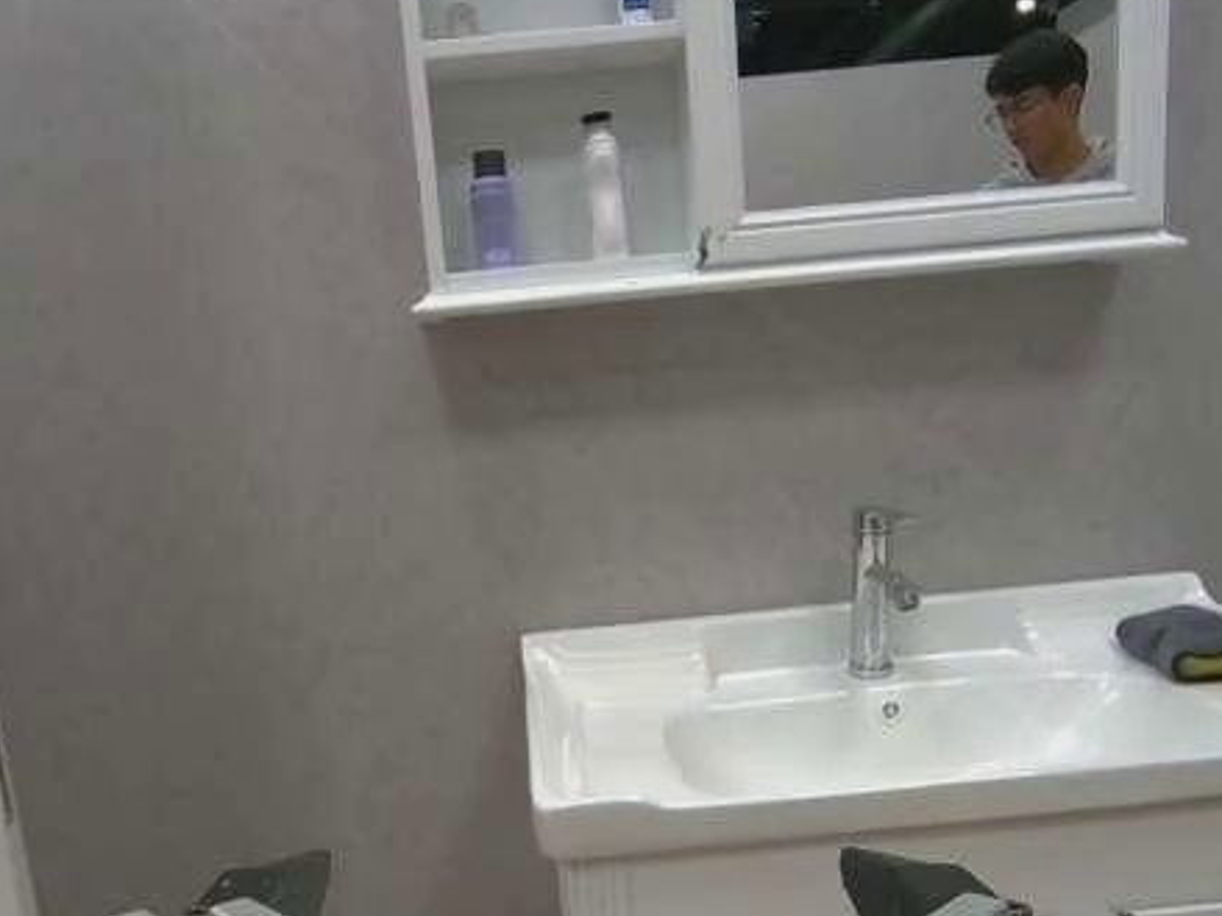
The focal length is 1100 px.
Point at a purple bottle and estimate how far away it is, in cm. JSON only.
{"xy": [491, 193], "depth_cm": 112.9}
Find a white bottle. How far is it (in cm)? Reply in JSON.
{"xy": [602, 160], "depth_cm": 112.5}
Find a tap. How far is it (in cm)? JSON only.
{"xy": [881, 588], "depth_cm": 122.1}
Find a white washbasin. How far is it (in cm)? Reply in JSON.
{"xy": [697, 730], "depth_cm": 118.6}
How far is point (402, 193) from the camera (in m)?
1.203
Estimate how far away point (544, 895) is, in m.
1.377
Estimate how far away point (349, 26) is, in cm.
116.6
